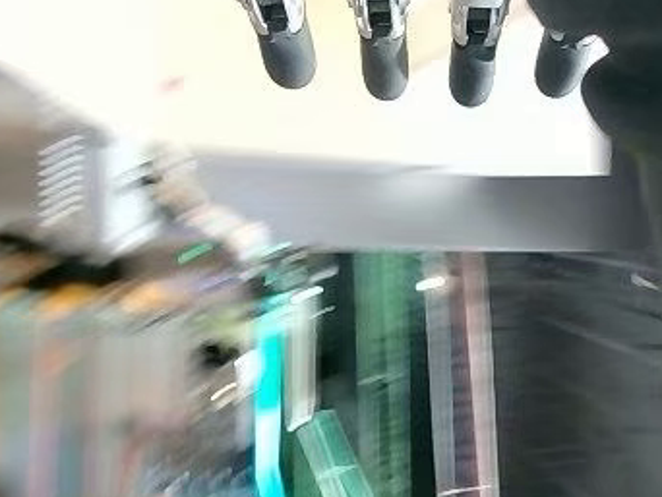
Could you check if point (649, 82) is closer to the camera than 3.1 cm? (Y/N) N.
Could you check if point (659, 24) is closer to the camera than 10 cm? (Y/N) Y.
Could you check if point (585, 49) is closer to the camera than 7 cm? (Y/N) N.
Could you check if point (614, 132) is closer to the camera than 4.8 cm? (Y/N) N.
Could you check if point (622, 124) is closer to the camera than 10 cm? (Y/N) Y.
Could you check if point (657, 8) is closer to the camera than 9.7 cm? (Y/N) Y.
